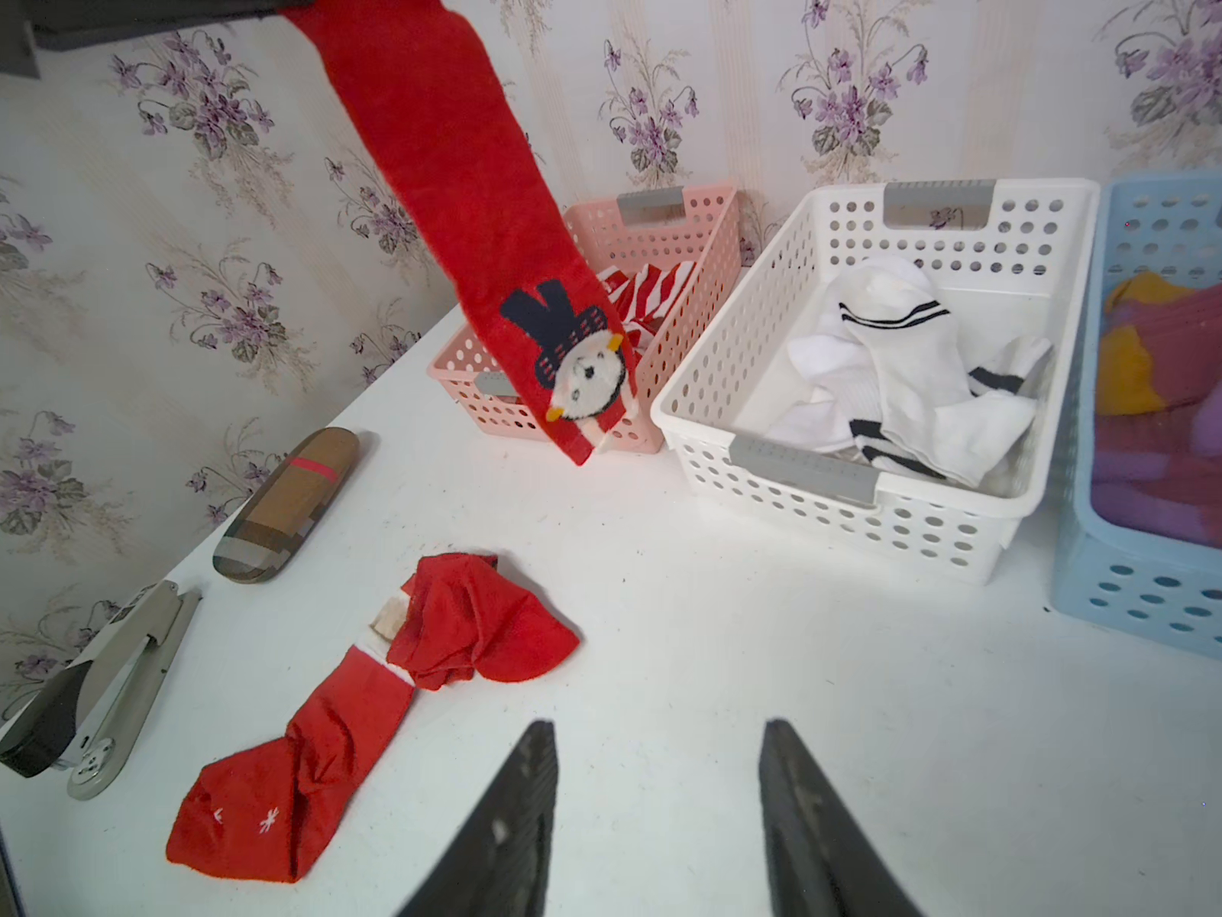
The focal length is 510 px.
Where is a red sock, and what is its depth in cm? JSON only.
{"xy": [408, 65], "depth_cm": 20.0}
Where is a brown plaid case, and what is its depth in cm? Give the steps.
Location: (275, 520)
Edge pixels: (263, 485), (314, 525)
Size in pixels = √((314 − 263)² + (525 − 485)²) = 65 px
True size ≈ 5.8 cm
Distance from the camera = focal length × true size / size in pixels = 510 × 5.8 / 65 = 45.5 cm
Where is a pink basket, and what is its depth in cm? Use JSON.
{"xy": [622, 243], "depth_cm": 61.2}
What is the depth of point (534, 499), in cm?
43.0
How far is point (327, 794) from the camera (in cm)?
30.8
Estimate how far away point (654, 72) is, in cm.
52.4
